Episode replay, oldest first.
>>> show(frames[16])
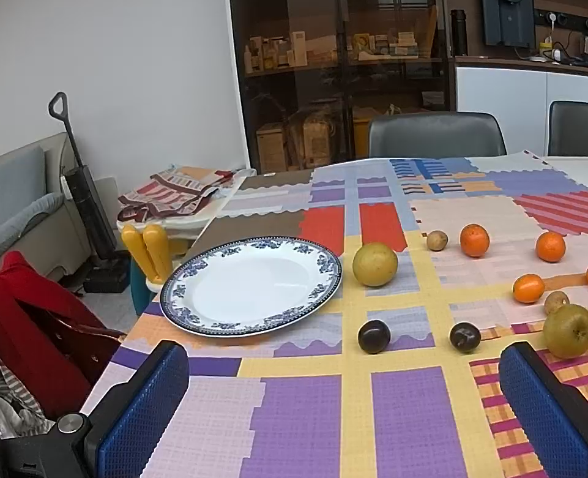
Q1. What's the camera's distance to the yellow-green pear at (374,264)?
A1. About 0.391 metres.

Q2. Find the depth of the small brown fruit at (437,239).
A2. About 0.449 metres from the camera.

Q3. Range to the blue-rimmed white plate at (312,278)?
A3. 0.432 metres.

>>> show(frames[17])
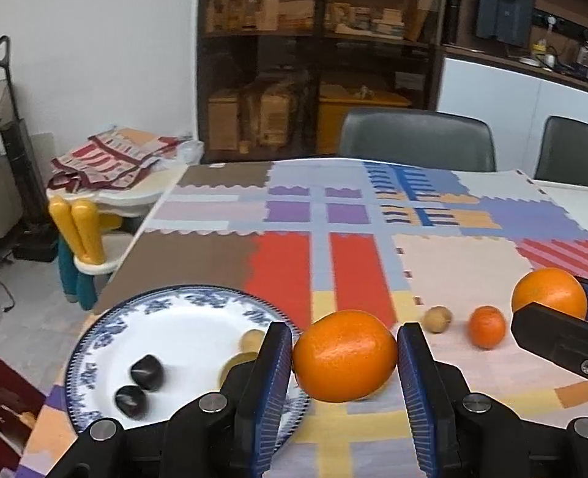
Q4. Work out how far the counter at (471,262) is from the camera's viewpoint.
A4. Roughly 0.444 metres from the viewpoint.

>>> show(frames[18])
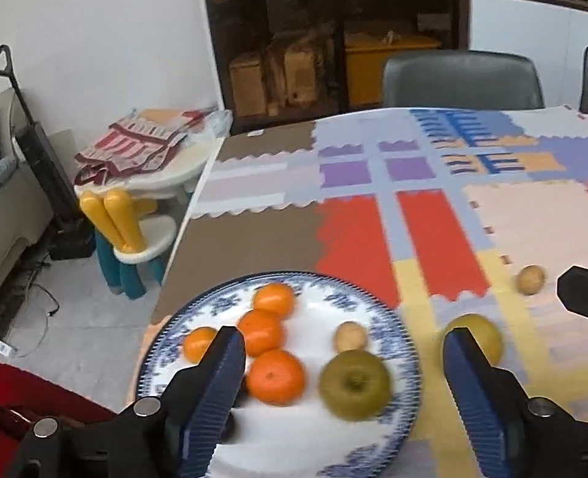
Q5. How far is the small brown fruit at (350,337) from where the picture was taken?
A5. Its depth is about 0.266 metres.

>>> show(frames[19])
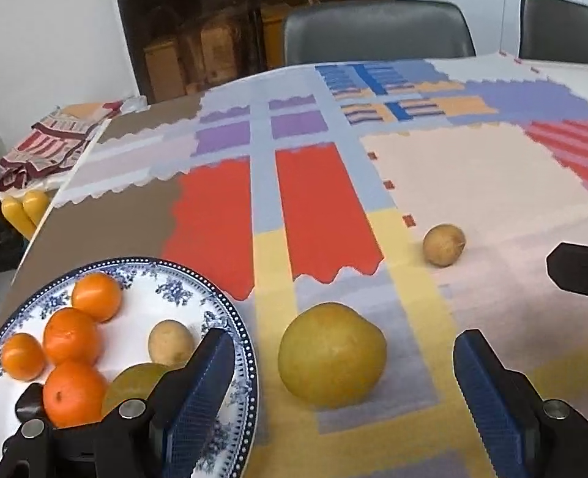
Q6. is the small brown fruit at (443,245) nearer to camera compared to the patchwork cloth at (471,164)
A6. Yes.

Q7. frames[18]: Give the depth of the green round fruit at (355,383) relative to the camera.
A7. Depth: 0.215 metres.

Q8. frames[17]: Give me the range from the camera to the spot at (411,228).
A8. I'd estimate 0.516 metres.

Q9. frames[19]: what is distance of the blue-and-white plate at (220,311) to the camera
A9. Approximately 0.211 metres.

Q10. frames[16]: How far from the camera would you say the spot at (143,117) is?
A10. Approximately 1.787 metres.

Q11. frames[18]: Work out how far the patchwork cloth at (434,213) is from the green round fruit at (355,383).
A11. Roughly 0.252 metres.

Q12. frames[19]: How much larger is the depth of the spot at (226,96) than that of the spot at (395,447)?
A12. The spot at (226,96) is farther by 0.373 metres.

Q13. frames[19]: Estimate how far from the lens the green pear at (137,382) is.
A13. I'd estimate 0.142 metres.

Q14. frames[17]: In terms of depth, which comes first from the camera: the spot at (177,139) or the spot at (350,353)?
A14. Closer: the spot at (350,353)

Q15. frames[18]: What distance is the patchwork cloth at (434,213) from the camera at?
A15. The patchwork cloth at (434,213) sits about 0.402 metres away.

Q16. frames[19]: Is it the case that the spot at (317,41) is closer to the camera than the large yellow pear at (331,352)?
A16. No.

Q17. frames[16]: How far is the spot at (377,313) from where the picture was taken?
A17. The camera is 0.369 metres from the spot at (377,313).

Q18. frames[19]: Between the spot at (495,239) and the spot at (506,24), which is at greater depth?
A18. The spot at (506,24) is the more distant one.

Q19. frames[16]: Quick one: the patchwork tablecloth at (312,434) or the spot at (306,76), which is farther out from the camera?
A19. The farther one is the spot at (306,76).

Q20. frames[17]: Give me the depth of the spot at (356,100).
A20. The spot at (356,100) sits about 1.265 metres away.

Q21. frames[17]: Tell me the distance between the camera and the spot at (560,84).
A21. Close to 1.026 metres.

